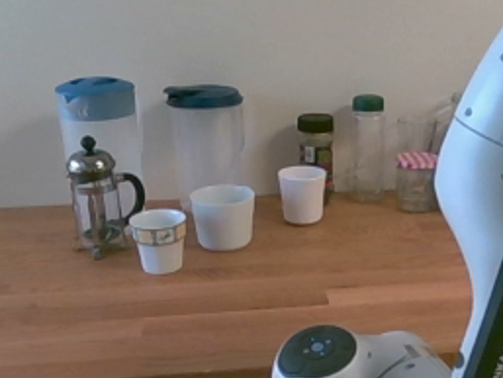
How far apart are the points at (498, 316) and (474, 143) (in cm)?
13.2
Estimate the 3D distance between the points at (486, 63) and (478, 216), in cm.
11.4
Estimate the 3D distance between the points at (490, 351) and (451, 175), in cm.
14.2
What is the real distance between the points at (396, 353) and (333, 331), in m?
0.063
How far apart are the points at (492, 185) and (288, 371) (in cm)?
23.4
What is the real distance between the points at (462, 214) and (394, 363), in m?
0.166
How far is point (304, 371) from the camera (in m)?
0.673
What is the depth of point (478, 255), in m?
0.605
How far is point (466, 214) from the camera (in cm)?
61.2
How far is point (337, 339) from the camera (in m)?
0.694
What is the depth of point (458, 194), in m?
0.616
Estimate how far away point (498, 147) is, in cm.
58.2
